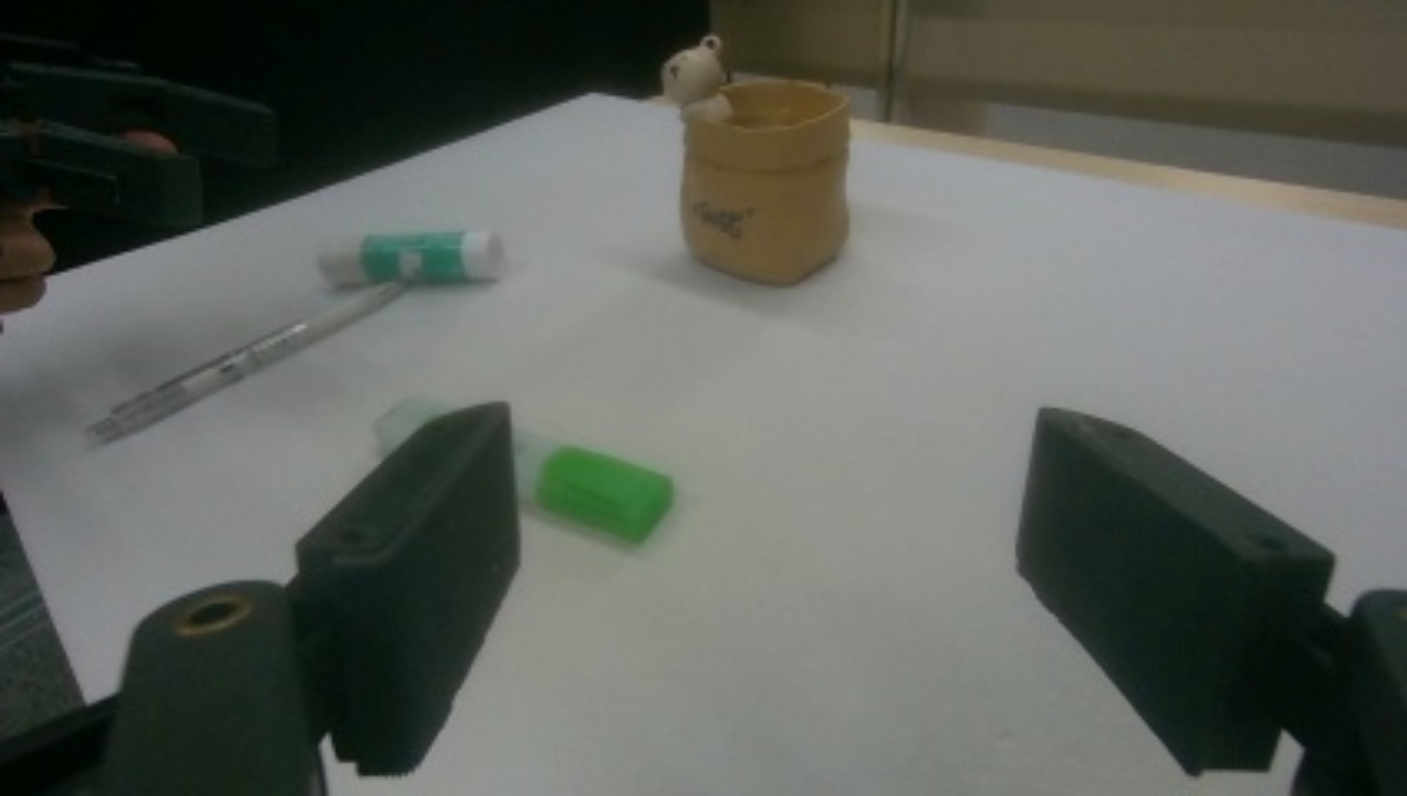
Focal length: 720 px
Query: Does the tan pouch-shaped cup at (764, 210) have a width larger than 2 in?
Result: Yes
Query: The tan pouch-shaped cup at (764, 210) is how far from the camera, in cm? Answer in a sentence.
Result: The tan pouch-shaped cup at (764, 210) sits 33 cm from the camera.
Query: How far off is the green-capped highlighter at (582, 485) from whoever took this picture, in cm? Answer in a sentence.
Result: The green-capped highlighter at (582, 485) appears at a camera distance of 23 cm.
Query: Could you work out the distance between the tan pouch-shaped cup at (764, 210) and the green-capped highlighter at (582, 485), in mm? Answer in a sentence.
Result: Going straight from the tan pouch-shaped cup at (764, 210) to the green-capped highlighter at (582, 485) covers 163 mm.
